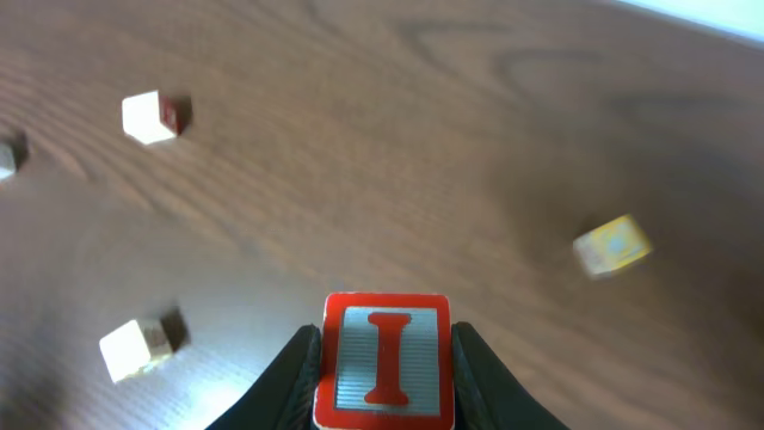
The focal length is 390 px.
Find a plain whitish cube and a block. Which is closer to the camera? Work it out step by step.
Plain whitish cube: at (149, 114), depth ≈ 31.7 cm
Block: at (136, 348), depth ≈ 26.8 cm
Comparison: 26.8 < 31.7
Closer to the camera: block
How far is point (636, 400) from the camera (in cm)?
26.7
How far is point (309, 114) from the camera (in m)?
0.341
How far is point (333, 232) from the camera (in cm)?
31.2
